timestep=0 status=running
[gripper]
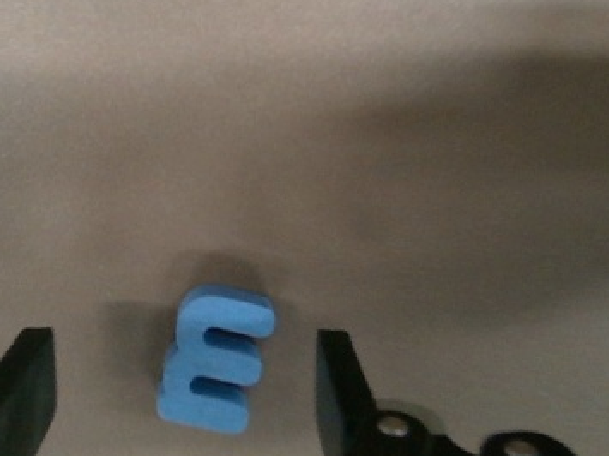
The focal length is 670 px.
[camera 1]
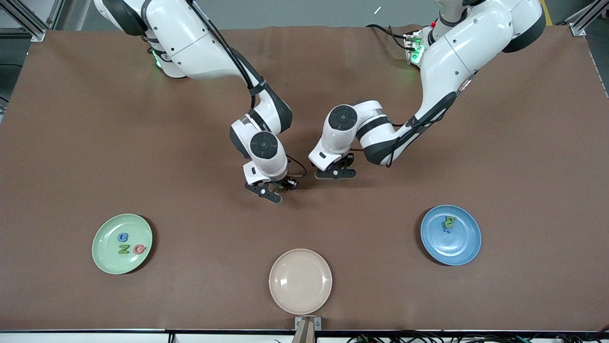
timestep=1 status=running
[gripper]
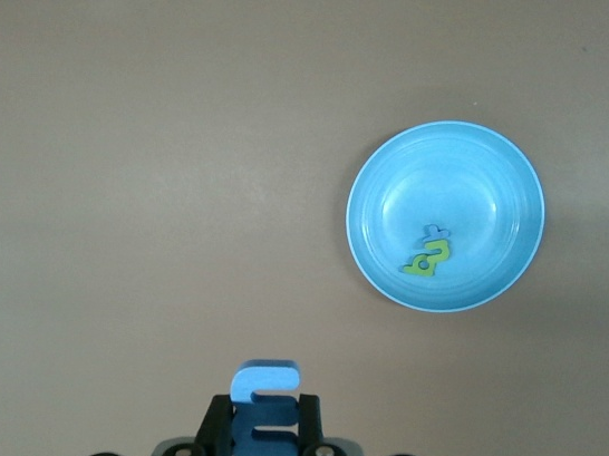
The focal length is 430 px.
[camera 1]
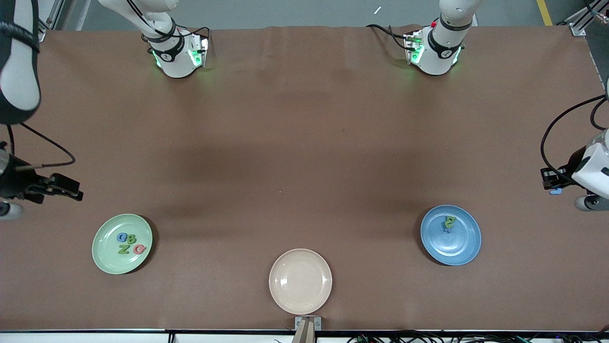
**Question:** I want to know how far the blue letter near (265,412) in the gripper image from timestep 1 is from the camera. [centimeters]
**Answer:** 14.5 cm.

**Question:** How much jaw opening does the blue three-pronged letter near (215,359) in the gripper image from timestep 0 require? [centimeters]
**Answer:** 2.4 cm.

